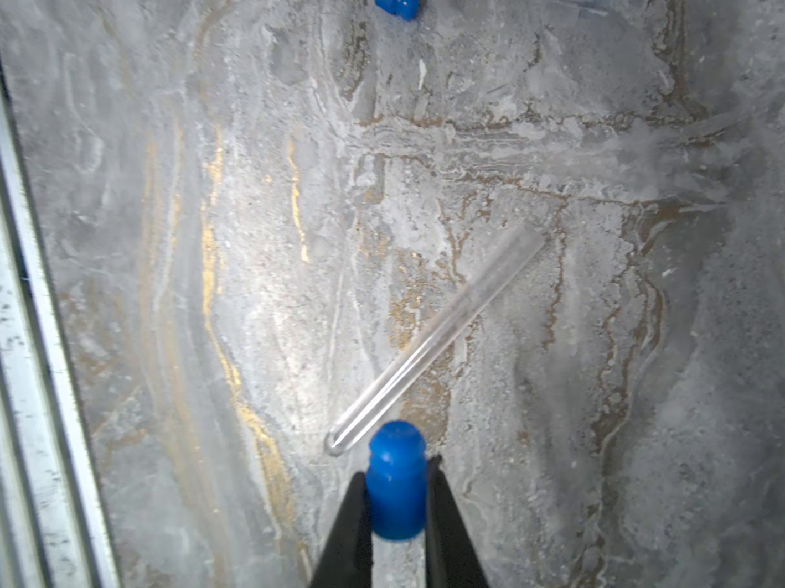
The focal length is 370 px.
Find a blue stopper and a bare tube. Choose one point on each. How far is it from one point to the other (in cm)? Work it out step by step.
Blue stopper: pixel (396, 478), depth ≈ 8.4 cm
Bare tube: pixel (525, 241), depth ≈ 19.2 cm
Difference in the image plane ≈ 8.8 cm
Depth difference = 19.2 − 8.4 = 10.8 cm
Distance = √(difference in the image plane² + depth difference²) = √(8.8² + 10.8²) = 13.9 cm
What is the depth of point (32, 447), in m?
0.214
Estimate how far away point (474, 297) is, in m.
0.194
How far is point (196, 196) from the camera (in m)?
0.208
